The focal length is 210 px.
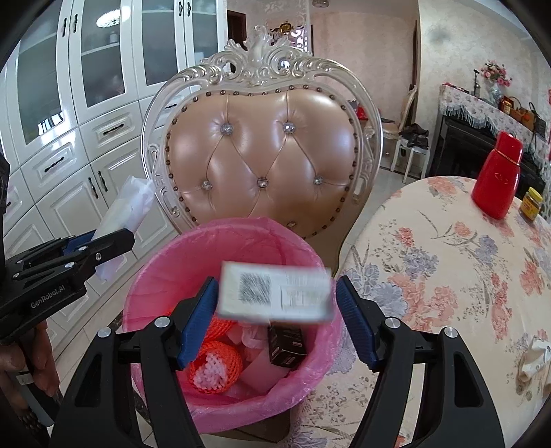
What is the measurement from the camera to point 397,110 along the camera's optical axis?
9.311 ft

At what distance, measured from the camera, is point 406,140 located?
1858 mm

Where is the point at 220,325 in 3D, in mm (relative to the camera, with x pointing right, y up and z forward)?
(-86, -149, 293)

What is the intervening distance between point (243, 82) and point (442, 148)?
2130 millimetres

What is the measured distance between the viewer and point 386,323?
69 millimetres

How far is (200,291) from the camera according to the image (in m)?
0.095

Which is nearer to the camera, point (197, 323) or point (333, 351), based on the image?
point (197, 323)

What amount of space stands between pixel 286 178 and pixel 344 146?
14.6 cm

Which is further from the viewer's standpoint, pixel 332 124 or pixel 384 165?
pixel 384 165

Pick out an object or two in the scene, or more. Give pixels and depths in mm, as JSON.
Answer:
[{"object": "box", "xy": [275, 293], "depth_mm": 108}, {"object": "worktop", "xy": [447, 262], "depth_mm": 270}]

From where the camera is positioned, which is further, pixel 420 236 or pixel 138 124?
pixel 138 124

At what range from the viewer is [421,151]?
5.833ft

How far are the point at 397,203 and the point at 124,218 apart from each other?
0.460m

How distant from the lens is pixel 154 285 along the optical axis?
250mm

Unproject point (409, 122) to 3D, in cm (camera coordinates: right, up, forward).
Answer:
(171.4, 136.3, 211.2)

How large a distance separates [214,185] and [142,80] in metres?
1.026

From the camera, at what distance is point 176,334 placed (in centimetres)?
6.7

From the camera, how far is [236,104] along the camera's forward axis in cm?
37.5
